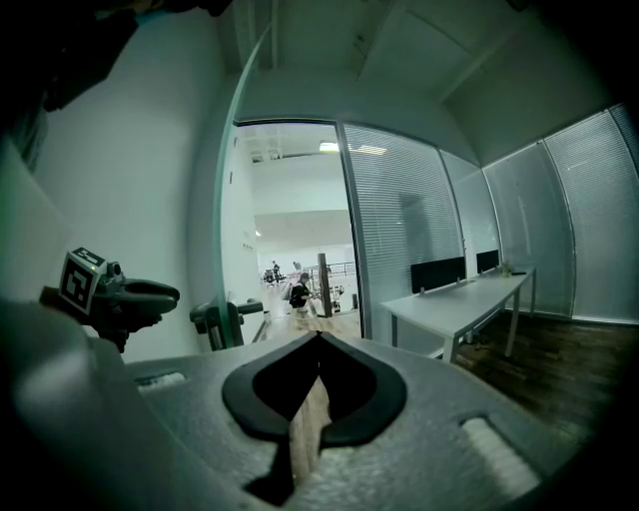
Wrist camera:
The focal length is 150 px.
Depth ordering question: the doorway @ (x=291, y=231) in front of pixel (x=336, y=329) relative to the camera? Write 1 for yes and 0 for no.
0

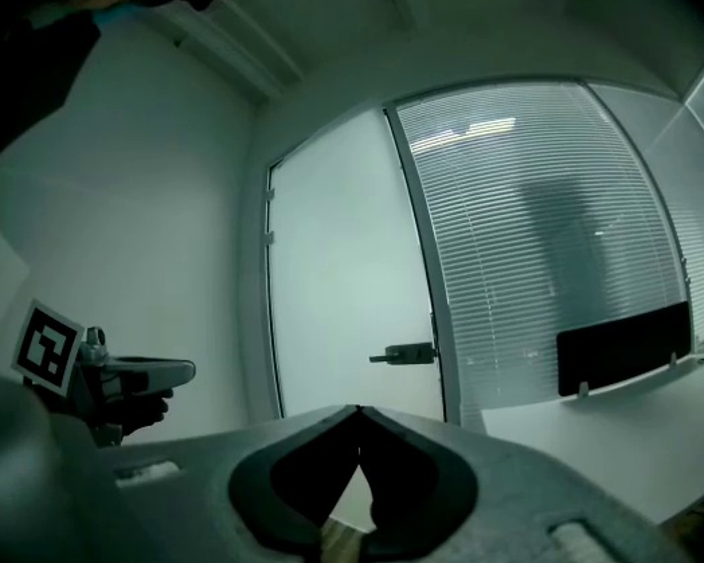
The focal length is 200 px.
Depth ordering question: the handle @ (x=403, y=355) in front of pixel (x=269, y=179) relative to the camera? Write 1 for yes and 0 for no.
1

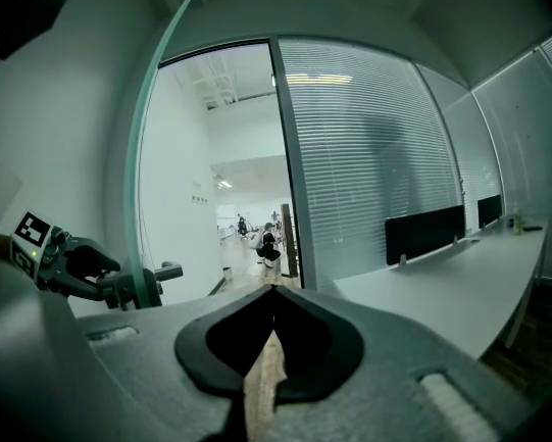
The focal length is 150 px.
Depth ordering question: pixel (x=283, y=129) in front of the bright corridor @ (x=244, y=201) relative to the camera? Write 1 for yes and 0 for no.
1

